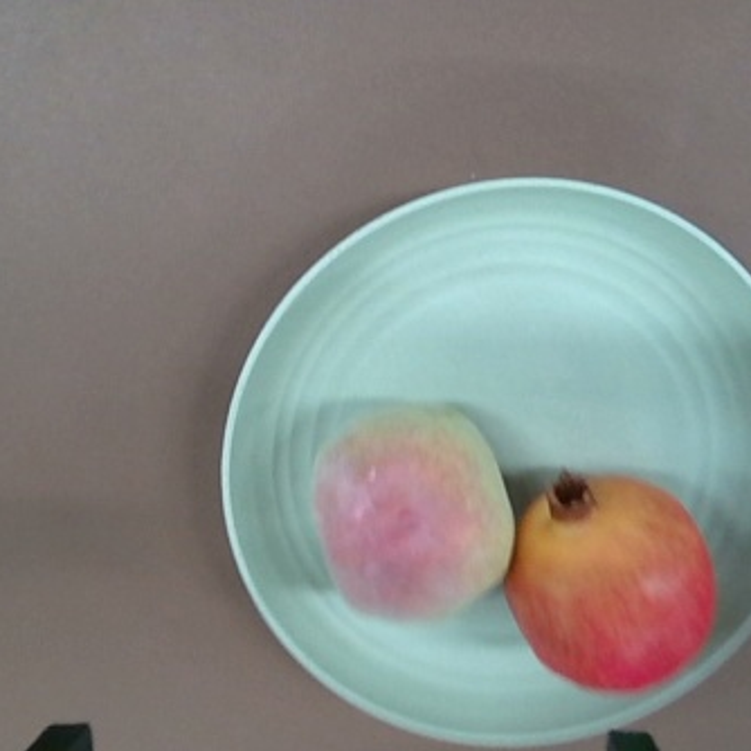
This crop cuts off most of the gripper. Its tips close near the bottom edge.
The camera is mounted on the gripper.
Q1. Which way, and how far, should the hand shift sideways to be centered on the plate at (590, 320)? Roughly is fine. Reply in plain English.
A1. The left/right displacement of the plate at (590, 320) relative to the tool tip is 80 millimetres to the right.

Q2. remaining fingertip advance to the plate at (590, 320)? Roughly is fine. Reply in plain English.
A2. The forward offset of the plate at (590, 320) from the gripper's fingertips along the approach axis is 182 millimetres.

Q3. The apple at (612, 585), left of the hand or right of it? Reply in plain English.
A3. The apple at (612, 585) lies to the gripper's right.

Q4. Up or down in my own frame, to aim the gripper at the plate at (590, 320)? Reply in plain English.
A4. In the gripper frame, the vertical direction toward the plate at (590, 320) is up.

